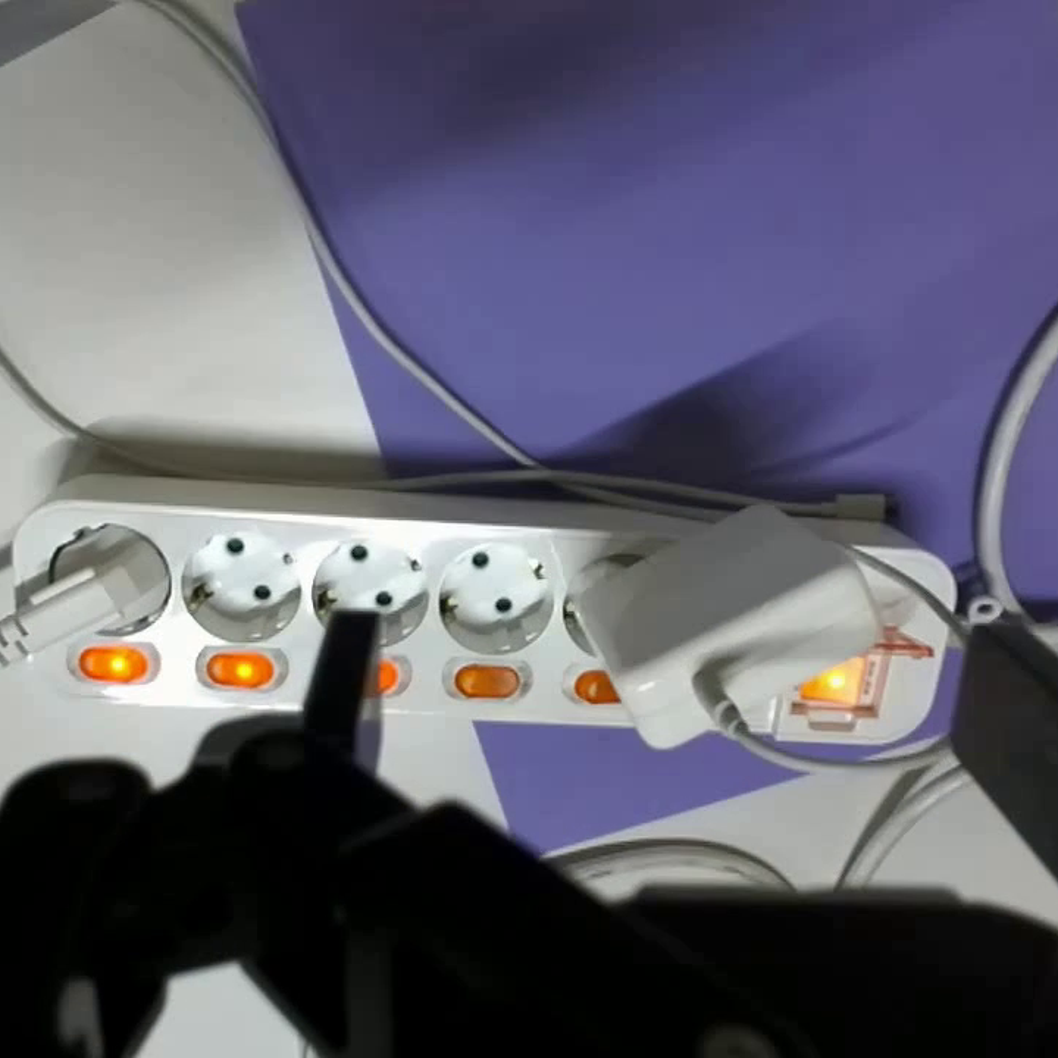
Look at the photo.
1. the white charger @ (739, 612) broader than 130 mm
No
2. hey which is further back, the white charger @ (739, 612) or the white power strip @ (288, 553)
The white power strip
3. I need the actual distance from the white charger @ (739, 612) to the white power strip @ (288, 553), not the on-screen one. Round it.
0.15 m
